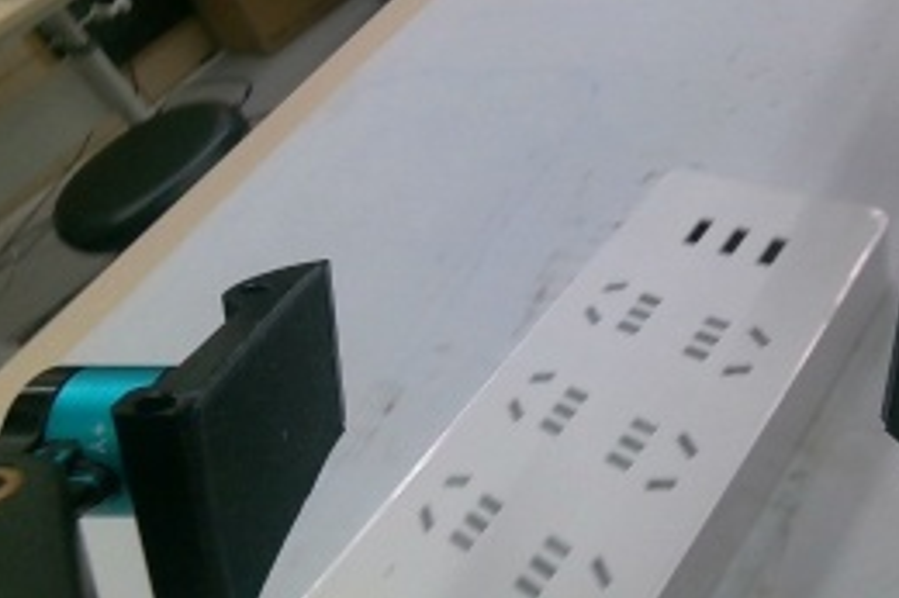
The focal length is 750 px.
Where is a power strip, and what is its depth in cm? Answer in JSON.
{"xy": [513, 592], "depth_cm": 19.4}
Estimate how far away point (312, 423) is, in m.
0.097
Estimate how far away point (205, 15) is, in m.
2.544
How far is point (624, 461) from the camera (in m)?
0.211
